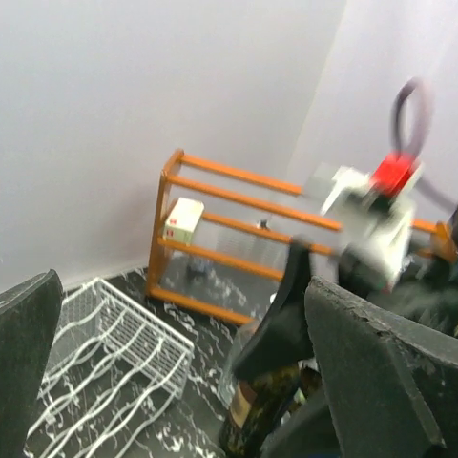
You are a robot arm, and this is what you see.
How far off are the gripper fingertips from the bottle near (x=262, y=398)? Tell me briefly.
17.6 in away.
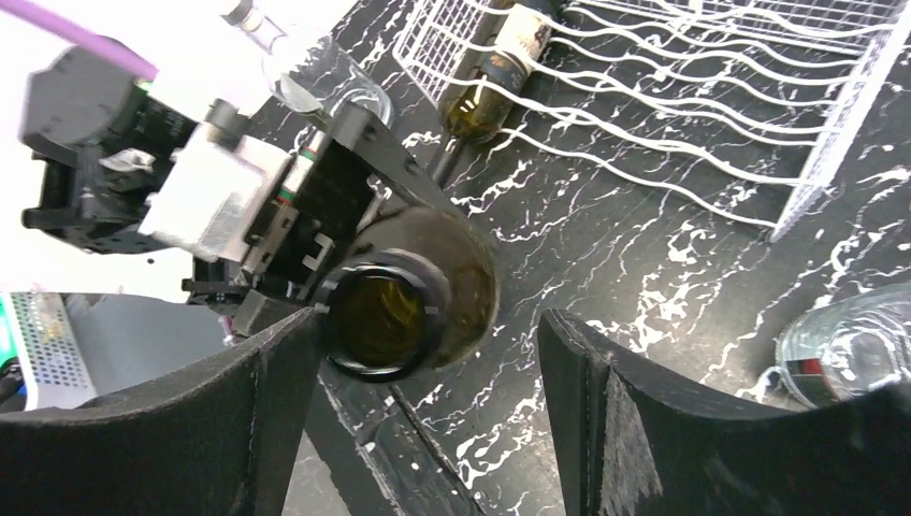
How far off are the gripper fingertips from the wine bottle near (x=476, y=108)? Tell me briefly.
15.3 in away.
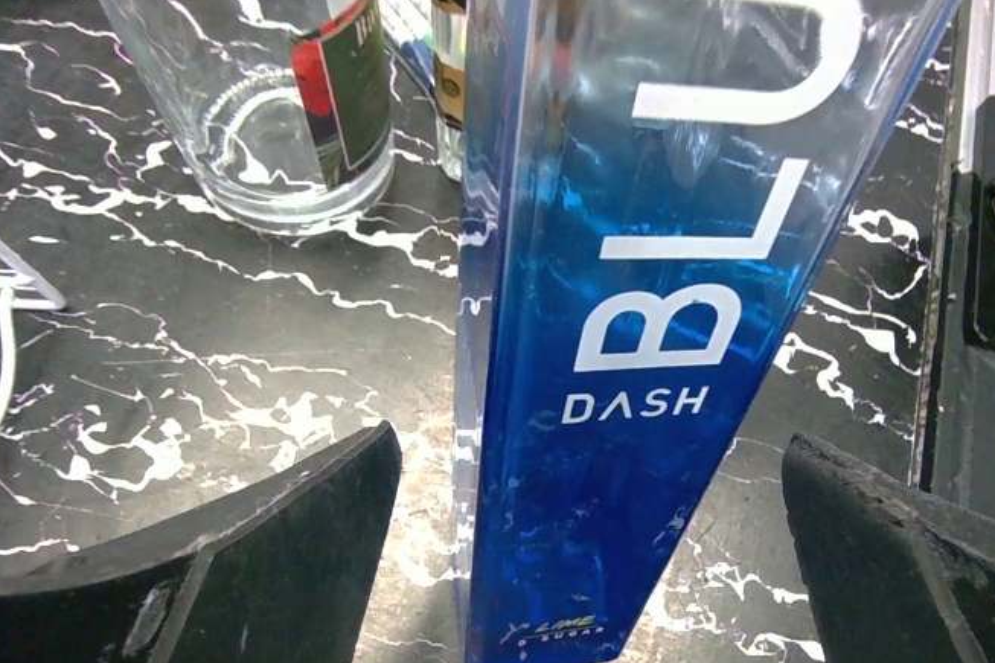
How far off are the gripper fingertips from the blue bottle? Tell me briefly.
3.2 in away.
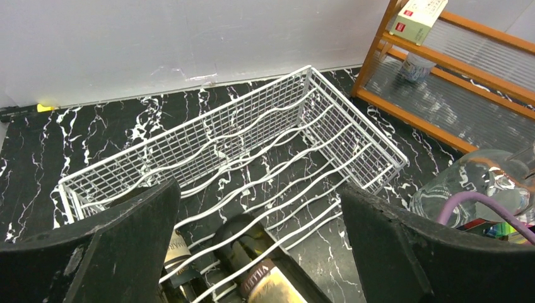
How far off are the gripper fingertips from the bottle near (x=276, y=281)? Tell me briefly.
7.6 in away.
